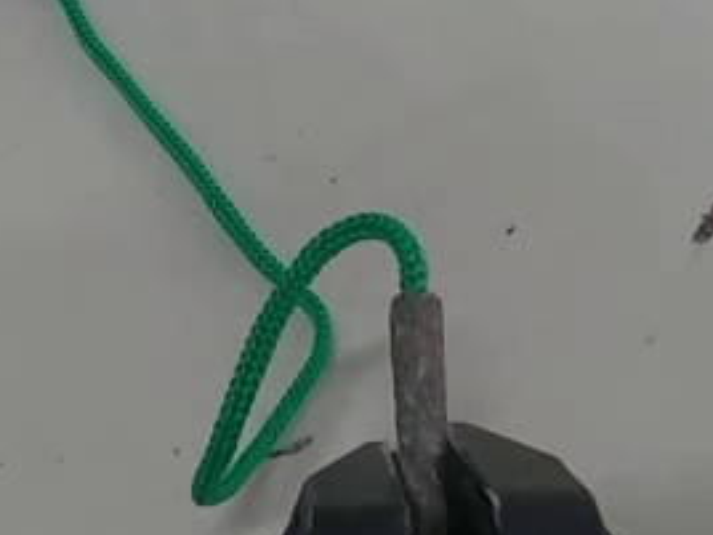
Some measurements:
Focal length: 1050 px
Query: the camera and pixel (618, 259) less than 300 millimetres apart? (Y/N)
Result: Y
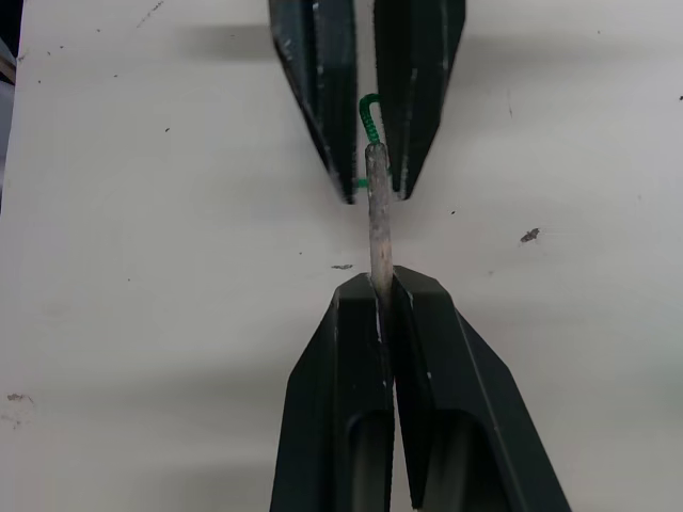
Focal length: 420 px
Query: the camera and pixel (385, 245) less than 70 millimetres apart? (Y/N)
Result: N
